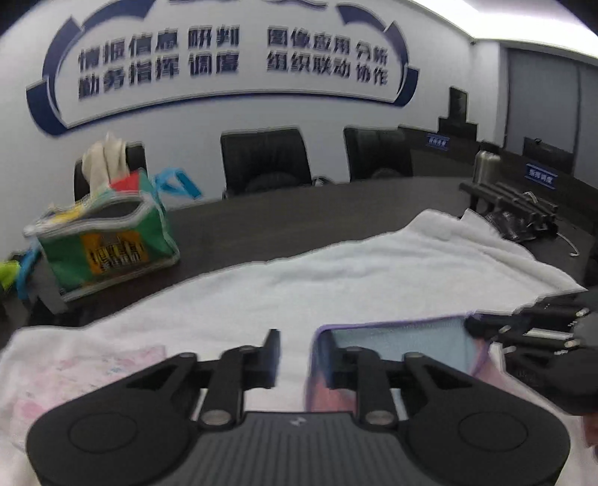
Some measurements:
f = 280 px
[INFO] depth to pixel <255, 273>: 46.1 cm.
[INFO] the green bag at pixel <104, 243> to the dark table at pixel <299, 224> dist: 43.5 cm.
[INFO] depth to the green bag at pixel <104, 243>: 40.5 cm.
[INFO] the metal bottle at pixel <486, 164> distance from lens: 95.4 cm.
